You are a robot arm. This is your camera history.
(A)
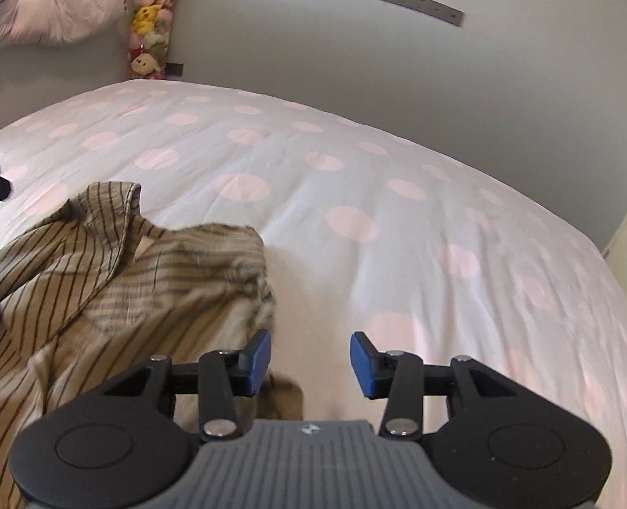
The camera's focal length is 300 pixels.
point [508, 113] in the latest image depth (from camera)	1.232 meters
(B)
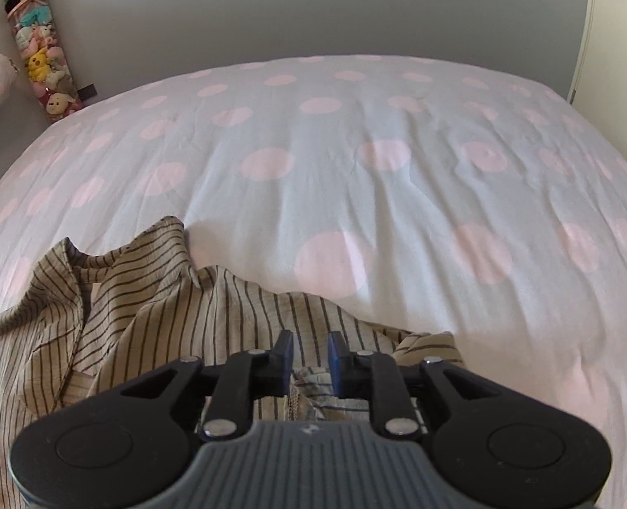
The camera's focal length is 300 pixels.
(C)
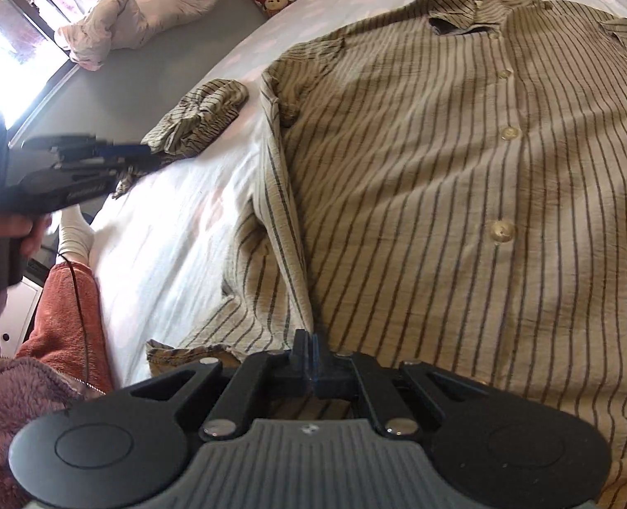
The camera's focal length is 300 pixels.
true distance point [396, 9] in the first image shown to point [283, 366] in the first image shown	1.640 meters
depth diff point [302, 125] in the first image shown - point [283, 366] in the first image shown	0.450 meters
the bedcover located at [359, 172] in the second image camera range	0.363 meters
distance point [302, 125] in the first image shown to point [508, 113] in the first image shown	1.244 meters
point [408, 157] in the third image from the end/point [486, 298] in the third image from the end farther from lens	Point [408, 157] in the third image from the end
